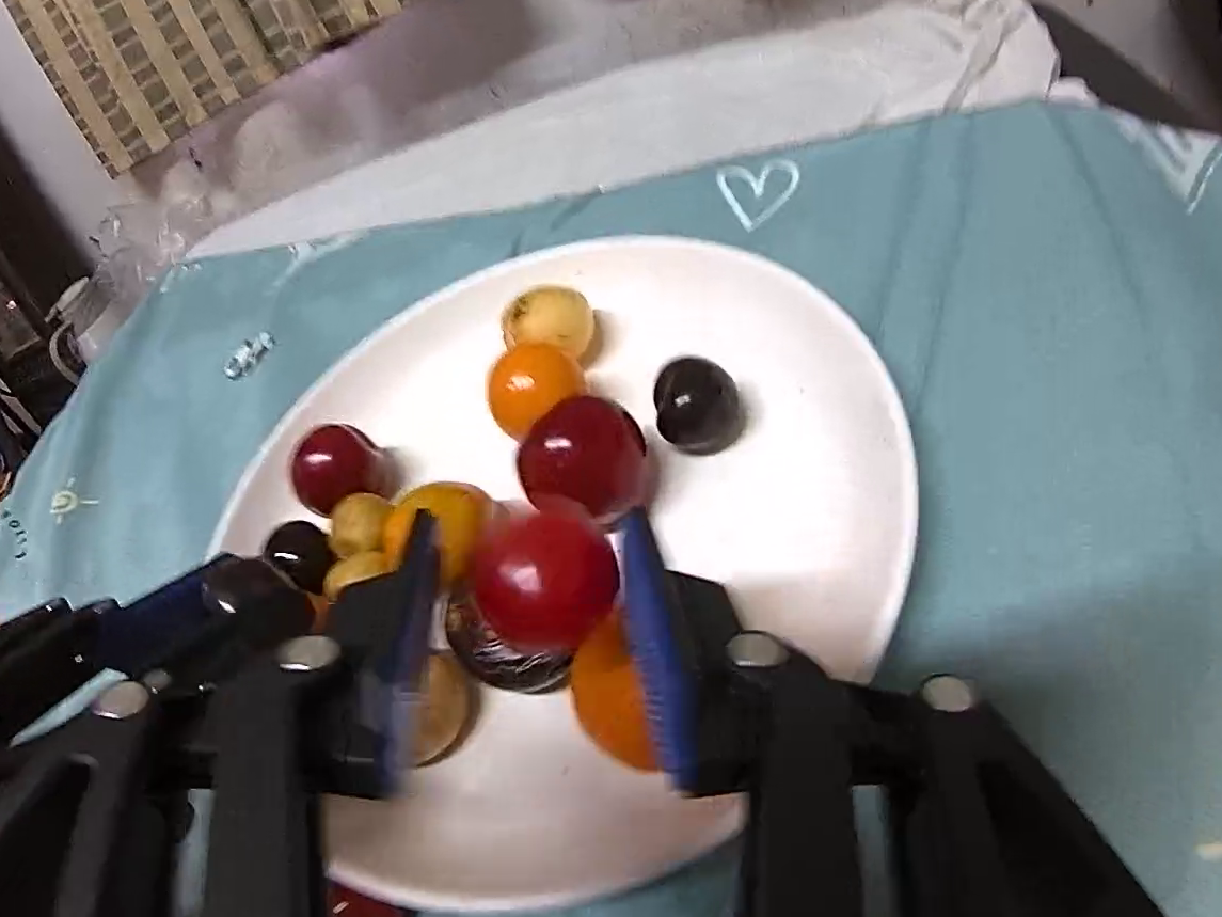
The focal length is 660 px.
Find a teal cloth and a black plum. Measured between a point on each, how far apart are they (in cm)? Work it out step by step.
Teal cloth: pixel (1079, 413), depth ≈ 14.4 cm
Black plum: pixel (697, 405), depth ≈ 20.5 cm
Gap across the image ≈ 10.9 cm
Depth gap = 20.5 - 14.4 = 6.1 cm
Total distance = sqrt(gap across the image^2 + depth gap^2) = sqrt(10.9^2 + 6.1^2) = 12.5 cm
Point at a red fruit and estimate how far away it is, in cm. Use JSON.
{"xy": [542, 579], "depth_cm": 12.5}
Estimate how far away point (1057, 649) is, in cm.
11.2
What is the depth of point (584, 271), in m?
0.28
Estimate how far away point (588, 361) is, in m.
0.27
